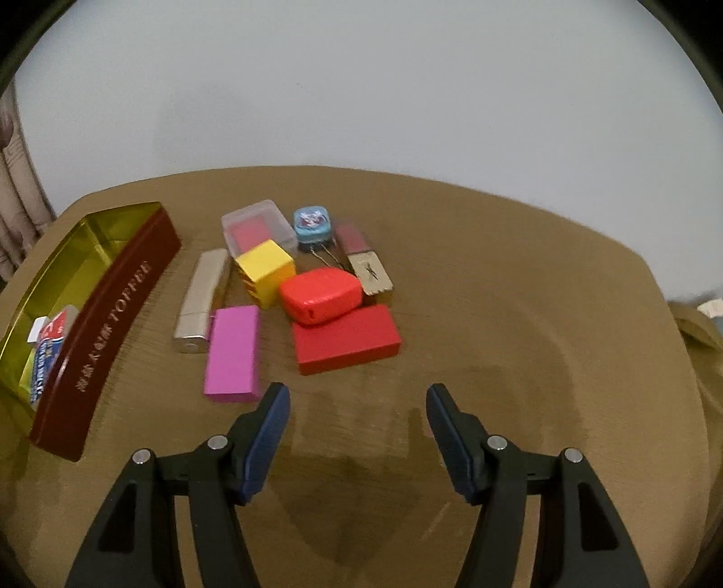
Input: I need to know which of the surface at <229, 285> and the surface at <363, 315> is farther from the camera.
Output: The surface at <229, 285>.
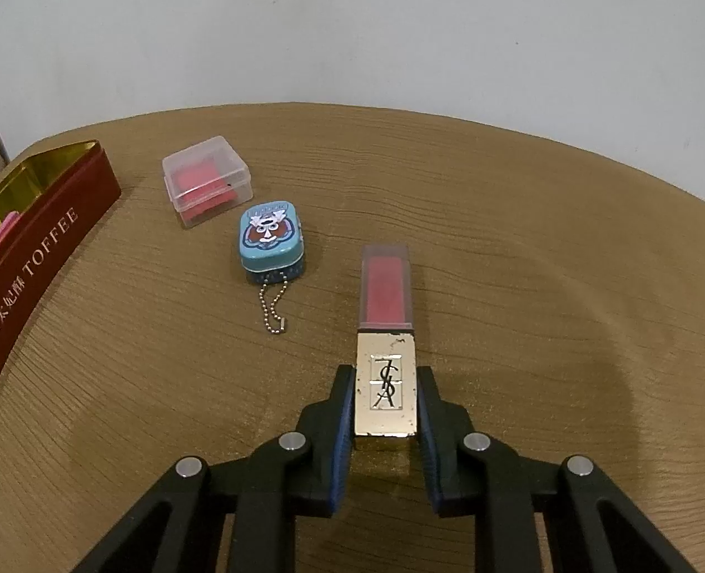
Input: I need to know which of the surface at <639, 293> and the surface at <446, 426> is farther from the camera.
Output: The surface at <639, 293>.
